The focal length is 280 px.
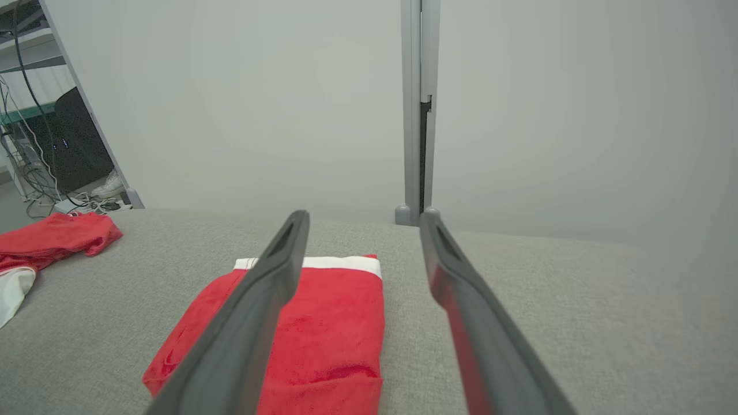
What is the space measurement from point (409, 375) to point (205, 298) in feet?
0.560

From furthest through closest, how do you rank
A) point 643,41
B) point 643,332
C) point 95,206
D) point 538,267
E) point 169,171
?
1. point 95,206
2. point 169,171
3. point 643,41
4. point 538,267
5. point 643,332

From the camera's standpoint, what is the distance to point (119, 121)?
819 mm

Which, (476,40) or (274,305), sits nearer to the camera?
(274,305)

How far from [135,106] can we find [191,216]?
0.523 m

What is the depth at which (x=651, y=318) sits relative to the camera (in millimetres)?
238

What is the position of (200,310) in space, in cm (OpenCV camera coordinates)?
(-12.7, 8.2, 21.1)

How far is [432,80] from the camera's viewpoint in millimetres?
542

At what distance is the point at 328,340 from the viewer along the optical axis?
196 millimetres

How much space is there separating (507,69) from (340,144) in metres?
0.367

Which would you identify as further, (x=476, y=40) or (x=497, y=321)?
(x=476, y=40)

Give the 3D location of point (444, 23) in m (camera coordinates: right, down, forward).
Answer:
(0.137, -0.318, 0.489)

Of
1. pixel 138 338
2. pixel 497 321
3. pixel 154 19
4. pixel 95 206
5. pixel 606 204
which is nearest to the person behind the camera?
pixel 497 321

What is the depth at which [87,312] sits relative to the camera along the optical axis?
0.951 ft

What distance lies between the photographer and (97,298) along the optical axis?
1.011 ft

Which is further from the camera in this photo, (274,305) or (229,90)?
(229,90)

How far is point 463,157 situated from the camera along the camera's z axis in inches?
23.31

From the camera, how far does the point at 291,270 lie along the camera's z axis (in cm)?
8.3

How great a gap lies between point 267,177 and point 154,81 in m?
0.380

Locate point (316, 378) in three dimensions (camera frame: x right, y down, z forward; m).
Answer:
(-0.032, 0.112, 0.176)

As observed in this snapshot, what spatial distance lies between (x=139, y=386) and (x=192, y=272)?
140mm

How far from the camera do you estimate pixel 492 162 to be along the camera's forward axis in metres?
0.579

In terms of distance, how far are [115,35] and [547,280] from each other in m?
1.046
